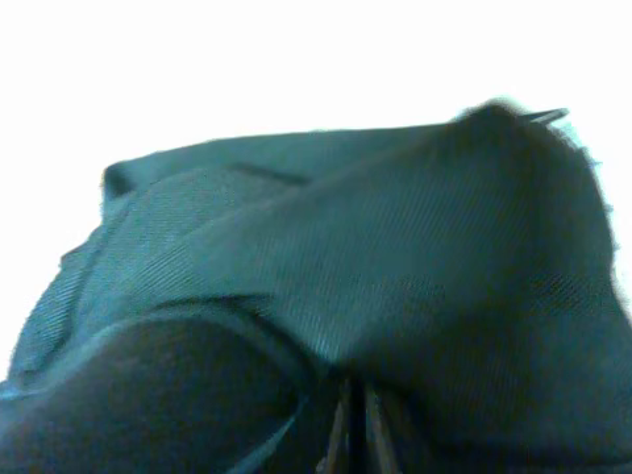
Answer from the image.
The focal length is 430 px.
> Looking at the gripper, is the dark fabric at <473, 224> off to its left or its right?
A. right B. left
A
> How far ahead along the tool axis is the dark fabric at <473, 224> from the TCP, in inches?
0.7 inches
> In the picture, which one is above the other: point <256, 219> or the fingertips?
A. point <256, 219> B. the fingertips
A
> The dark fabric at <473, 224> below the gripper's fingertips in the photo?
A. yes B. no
B
